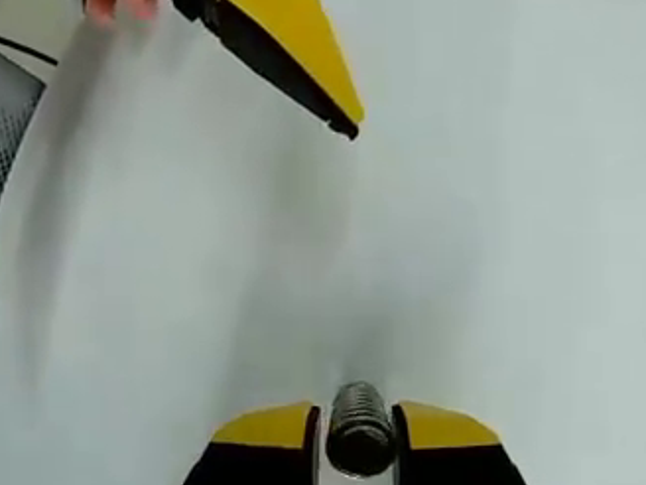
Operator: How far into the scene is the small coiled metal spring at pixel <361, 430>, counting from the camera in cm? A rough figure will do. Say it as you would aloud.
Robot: Nine centimetres
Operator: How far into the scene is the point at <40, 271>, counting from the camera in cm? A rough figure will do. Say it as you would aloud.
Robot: Fifteen centimetres
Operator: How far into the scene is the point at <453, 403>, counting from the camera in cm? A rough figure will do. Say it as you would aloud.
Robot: Thirteen centimetres
